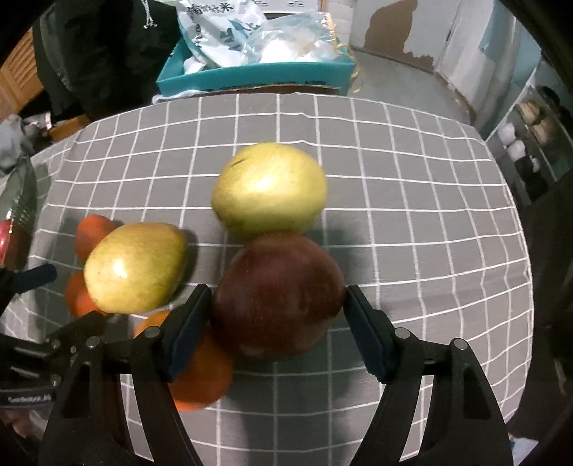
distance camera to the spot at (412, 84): 89.8 centimeters
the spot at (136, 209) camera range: 17.9 centimeters
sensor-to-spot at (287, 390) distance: 12.7 centimeters
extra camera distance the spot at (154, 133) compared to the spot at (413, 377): 15.1 centimeters
